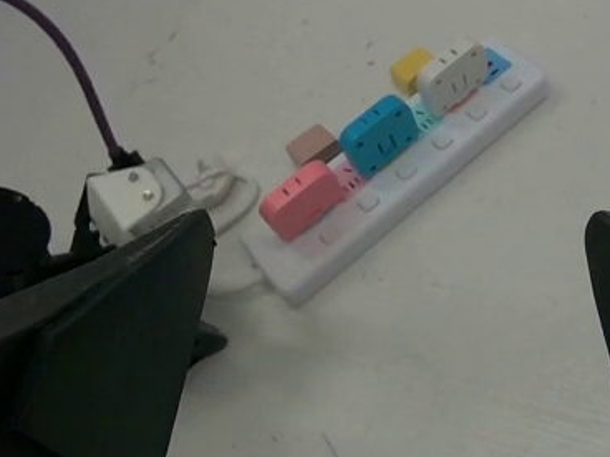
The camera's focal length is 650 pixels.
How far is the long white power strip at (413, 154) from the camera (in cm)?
57.2
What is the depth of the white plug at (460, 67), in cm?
57.6
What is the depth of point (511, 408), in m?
0.46
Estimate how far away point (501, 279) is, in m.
0.52
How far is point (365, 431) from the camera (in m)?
0.47
